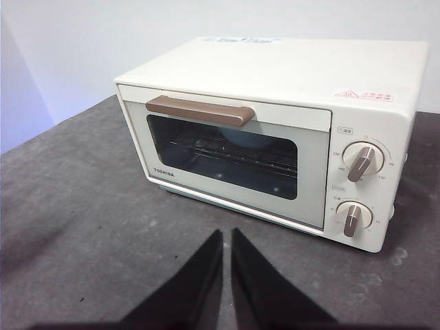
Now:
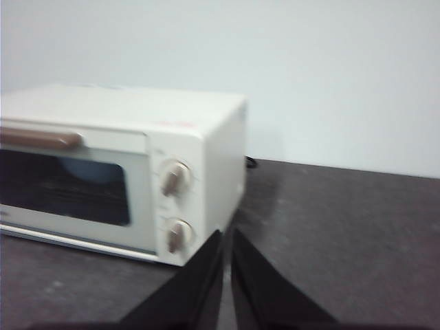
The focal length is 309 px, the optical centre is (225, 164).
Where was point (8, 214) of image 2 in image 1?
[173, 175]
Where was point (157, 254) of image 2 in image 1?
[322, 229]
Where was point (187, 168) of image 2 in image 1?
[380, 151]
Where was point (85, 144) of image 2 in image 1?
[254, 118]
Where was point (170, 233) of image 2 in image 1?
[349, 217]
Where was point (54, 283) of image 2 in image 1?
[223, 244]
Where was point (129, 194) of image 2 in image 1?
[299, 170]
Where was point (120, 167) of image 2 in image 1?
[292, 143]
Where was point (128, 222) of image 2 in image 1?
[296, 197]
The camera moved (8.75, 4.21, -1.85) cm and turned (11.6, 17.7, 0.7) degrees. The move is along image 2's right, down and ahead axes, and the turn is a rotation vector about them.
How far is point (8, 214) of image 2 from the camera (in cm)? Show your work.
Match in image 1: (173, 175)
Lens distortion: small
With the camera's turn undone = (173, 175) rotated by (-11.6, -17.7, -0.7) degrees = (63, 246)
Parallax in x = 63 - 8 = 55 px
Pixels from centre = 63 - 225 = -162 px
Depth = (focal length * move right - pixels from centre * move ahead) / parallax = (309 * 8.75 - (-162) * (-1.85)) / 55 = (2703.75 - 299.7) / 55 = 2404.05 / 55 = 43.7 cm
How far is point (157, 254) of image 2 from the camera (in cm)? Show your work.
Match in image 1: (322, 229)
Lens distortion: small
With the camera's turn undone = (322, 229) rotated by (-11.6, -17.7, -0.7) degrees = (227, 293)
Parallax in x = 227 - 157 = 70 px
Pixels from centre = 227 - 225 = 2 px
Depth = (focal length * move right - pixels from centre * move ahead) / parallax = (309 * 8.75 - 2 * (-1.85)) / 70 = (2703.75 - (-3.7)) / 70 = 2707.45 / 70 = 38.7 cm
